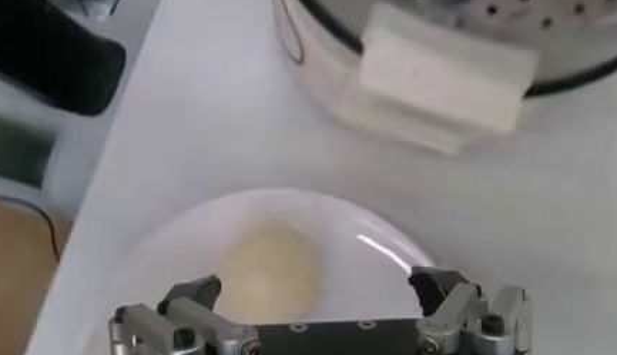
Input: Between the surface at (x=191, y=178) and the surface at (x=334, y=17), what's the distance in cm?
Output: 19.9
Input: what is distance of the surface at (x=128, y=9) to the camera
In cm, please.
Output: 100.8
Input: Where along the depth axis is the surface at (x=301, y=23), counting from the camera in cm?
Output: 34.2
Input: Tell me the distance between the camera and the surface at (x=258, y=270). In cm, please.
Output: 38.7
Input: Which is farther from the spot the photo was taken from, the surface at (x=110, y=89) or the surface at (x=191, y=178)?
Output: surface at (x=110, y=89)
